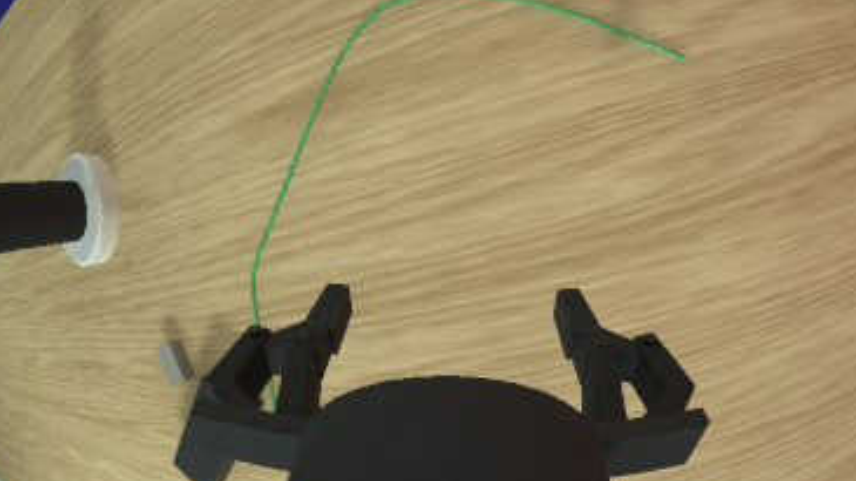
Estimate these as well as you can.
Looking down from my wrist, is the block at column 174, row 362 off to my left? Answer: Yes
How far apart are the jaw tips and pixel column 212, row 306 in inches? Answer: About 7.4 inches
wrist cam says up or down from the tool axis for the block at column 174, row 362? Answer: Down
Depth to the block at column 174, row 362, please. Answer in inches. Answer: About 9.4 inches
